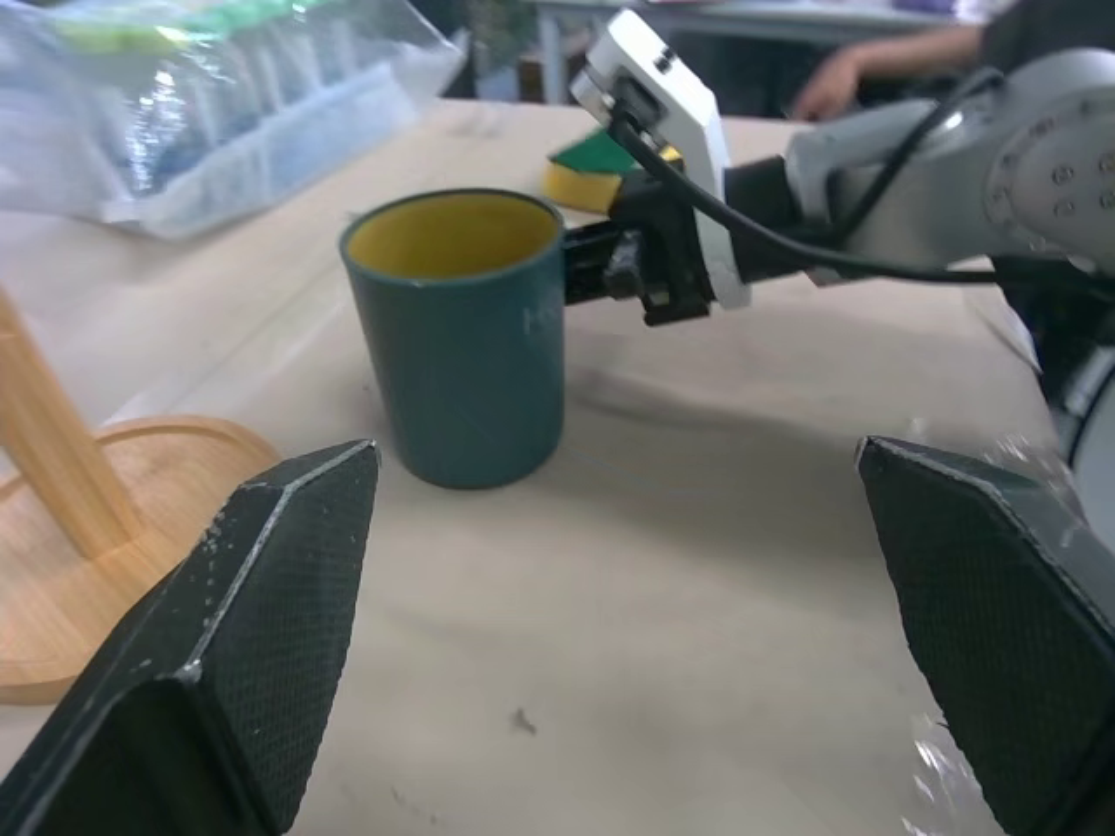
Sanity check: how long is the mug really? Roughly is fine.
About 4 in.
Along the viewing direction, how far away is the mug? Roughly is fine.
About 9 in.
From this photo, how wide is the mug? Roughly is fine.
About 3 in.
